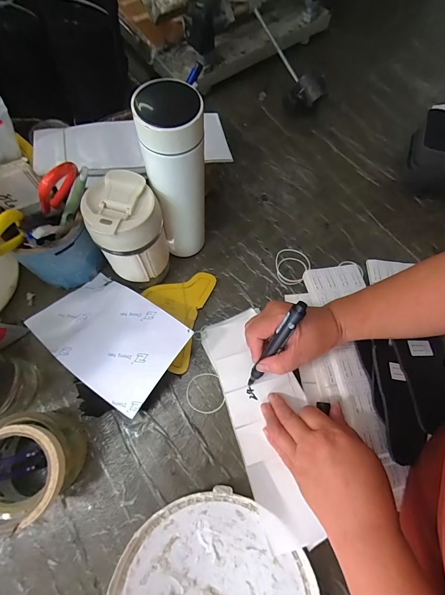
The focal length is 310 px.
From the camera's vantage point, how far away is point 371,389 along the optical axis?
38.6 centimetres

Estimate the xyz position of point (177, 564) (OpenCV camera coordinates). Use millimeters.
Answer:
(-49, 288, 336)

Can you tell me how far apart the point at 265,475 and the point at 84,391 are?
0.749 feet

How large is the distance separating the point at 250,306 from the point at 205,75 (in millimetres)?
420

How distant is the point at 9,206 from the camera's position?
365 millimetres

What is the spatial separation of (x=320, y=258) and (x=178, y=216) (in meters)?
0.236

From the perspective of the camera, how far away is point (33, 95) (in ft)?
1.587

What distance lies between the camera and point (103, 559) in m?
0.337

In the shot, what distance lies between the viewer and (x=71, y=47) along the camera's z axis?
0.428 metres

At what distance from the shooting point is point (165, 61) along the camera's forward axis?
0.547 metres

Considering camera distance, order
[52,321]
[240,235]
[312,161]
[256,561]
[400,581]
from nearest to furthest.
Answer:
[400,581] → [256,561] → [52,321] → [240,235] → [312,161]

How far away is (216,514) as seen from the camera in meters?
0.352

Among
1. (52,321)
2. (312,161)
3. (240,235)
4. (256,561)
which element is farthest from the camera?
(312,161)

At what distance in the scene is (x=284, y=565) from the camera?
1.104 feet

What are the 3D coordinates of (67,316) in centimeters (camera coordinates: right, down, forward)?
(-20.5, 2.5, 41.0)

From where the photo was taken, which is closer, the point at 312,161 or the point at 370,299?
the point at 370,299

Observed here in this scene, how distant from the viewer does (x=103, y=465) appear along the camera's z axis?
369 mm

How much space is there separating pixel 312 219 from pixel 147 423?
0.390m

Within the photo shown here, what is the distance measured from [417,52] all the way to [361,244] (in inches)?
20.23

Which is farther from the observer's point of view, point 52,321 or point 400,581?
point 52,321

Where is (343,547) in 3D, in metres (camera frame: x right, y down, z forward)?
(0.105, 0.215, 0.268)

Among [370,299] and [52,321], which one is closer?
[370,299]

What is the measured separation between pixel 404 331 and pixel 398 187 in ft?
1.023
